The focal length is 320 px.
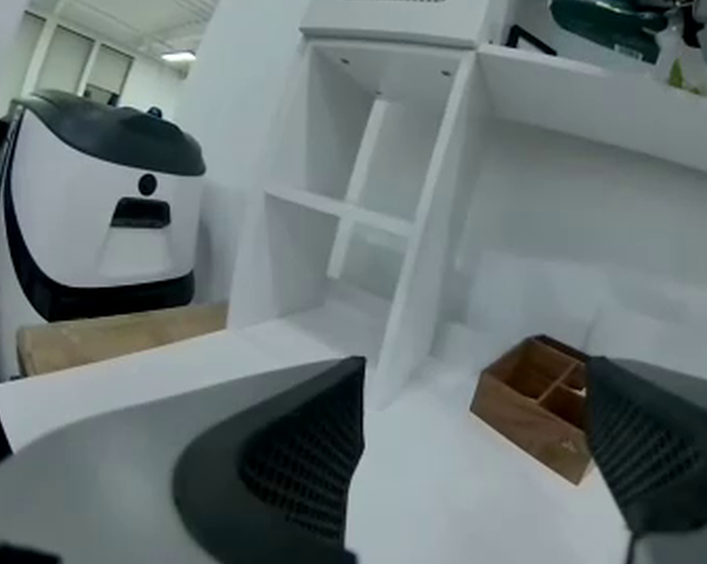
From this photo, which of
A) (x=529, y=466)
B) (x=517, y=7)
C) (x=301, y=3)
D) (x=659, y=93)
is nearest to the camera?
(x=659, y=93)

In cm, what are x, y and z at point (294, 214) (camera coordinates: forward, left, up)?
(56.9, 10.5, 11.4)

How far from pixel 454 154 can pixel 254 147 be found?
0.830 metres

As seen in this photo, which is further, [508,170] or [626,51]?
[508,170]

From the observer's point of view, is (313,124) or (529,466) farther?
(313,124)

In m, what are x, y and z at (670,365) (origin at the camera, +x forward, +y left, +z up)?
(0.415, -0.575, -0.205)

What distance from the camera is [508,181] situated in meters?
0.556

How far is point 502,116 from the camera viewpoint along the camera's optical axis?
1.647 feet

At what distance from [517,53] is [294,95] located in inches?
13.44

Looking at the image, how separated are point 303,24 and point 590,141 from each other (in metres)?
0.571

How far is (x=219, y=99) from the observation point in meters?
1.129

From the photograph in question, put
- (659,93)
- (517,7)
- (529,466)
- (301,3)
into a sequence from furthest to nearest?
(301,3) > (517,7) > (529,466) > (659,93)

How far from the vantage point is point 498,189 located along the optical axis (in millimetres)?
571

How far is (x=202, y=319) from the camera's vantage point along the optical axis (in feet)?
2.401

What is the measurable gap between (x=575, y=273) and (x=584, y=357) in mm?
172

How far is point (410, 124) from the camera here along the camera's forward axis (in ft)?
2.168

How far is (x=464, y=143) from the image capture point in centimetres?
39.6

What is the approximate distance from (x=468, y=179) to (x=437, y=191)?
0.462ft

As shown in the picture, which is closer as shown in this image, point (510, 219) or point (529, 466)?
point (529, 466)

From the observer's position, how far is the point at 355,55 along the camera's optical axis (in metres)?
0.424

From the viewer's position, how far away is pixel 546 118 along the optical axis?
1.389 ft

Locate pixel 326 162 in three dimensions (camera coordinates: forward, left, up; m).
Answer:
(0.582, 0.059, 0.218)

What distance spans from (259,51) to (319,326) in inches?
39.31
